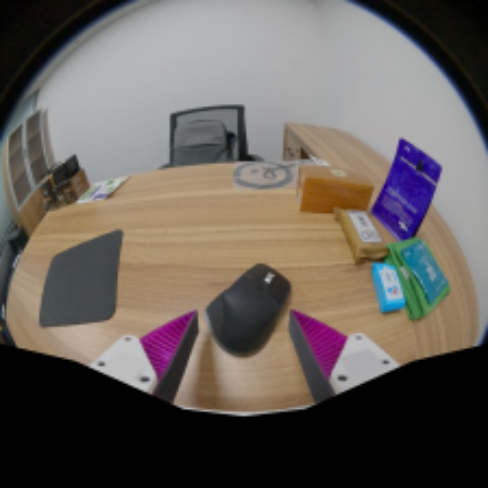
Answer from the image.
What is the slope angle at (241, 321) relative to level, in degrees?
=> 29 deg
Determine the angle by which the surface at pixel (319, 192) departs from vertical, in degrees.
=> 2 deg
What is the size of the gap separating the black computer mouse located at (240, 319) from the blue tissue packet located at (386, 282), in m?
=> 0.135m
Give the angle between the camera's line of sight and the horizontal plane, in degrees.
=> 46 deg
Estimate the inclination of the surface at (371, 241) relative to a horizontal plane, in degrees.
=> 10 deg
